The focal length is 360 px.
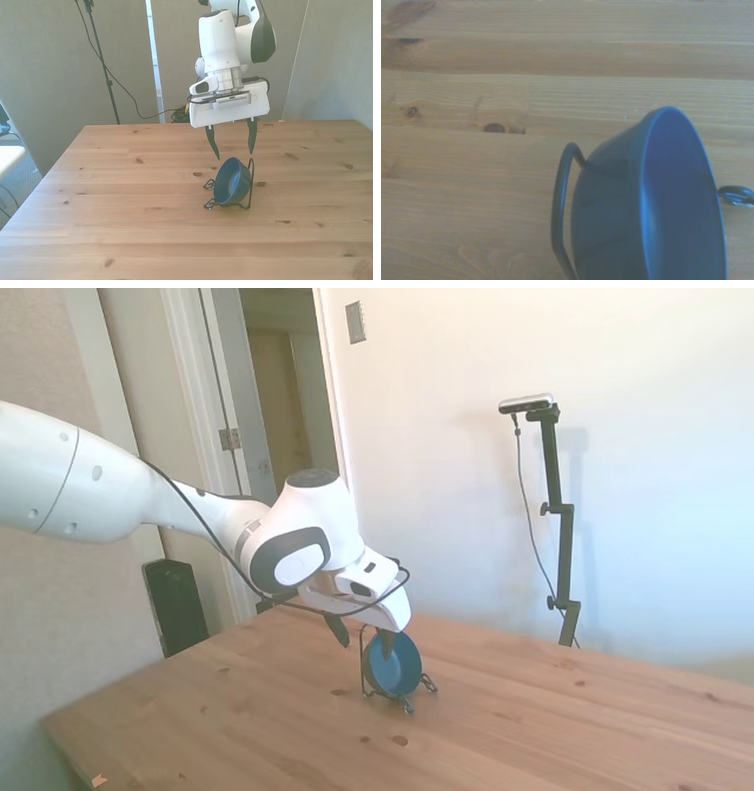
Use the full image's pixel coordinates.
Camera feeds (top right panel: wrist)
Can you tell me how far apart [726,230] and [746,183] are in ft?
0.12

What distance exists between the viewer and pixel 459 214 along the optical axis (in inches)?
11.02

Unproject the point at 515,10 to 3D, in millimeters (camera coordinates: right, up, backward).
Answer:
(-50, 130, -355)

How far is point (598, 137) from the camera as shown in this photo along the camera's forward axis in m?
0.29

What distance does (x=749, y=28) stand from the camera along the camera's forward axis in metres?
0.31

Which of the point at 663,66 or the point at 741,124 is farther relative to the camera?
the point at 663,66

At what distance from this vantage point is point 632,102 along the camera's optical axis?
0.984ft

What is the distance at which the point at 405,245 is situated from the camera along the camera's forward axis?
27.5cm

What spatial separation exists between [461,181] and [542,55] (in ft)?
0.44

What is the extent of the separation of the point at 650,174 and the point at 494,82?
16.2 cm

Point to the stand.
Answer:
(561, 199)

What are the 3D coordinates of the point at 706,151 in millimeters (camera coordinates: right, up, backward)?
(107, -8, -276)

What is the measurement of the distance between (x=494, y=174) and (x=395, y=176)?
84 millimetres

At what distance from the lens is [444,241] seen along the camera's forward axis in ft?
0.90

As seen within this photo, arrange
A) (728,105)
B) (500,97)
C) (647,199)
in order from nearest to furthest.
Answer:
(647,199), (728,105), (500,97)

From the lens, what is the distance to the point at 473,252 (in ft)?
0.88

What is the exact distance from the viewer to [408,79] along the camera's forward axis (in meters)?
0.34

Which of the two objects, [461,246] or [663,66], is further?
[663,66]

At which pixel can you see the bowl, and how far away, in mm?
(655, 203), 257 mm
